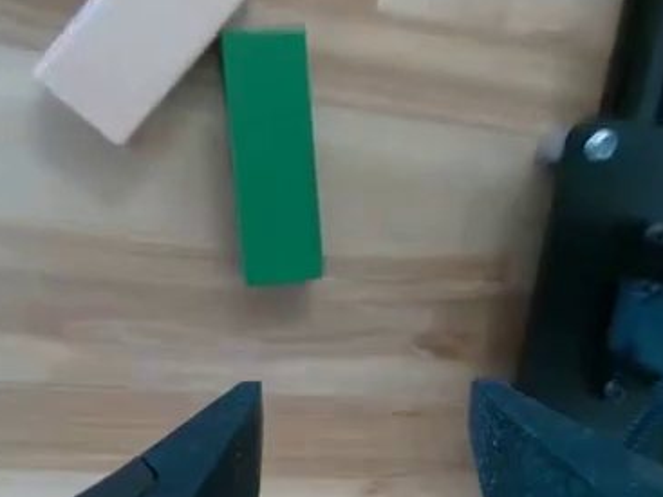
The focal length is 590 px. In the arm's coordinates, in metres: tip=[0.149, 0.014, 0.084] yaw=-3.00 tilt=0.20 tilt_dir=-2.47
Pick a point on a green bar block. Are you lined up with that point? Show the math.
Green bar block: at (262, 55)
Spot straight below the gripper: (295, 283)
Offset right in the image ≈ -0.011 m
Offset up in the image ≈ 0.073 m
Image right, in the arm's axes = (cos(yaw), sin(yaw)) = (cos(-3.00), sin(-3.00)) = (-0.990, -0.141)
Image up, in the arm's axes = (-sin(yaw), cos(yaw)) = (0.141, -0.990)
Move = offset right × image right + offset up × image up = -0.011 × (-0.990, -0.141) + 0.073 × (0.141, -0.990) = (0.021, -0.071) m
New position = tip + move = (0.149, 0.014) + (0.021, -0.071) = (0.170, -0.057) m
Distance to move = √(0.021² + (-0.071)²) = 0.074 m
Lined up (within 0.02 m)? 0.074 ≥ 0.02, so no
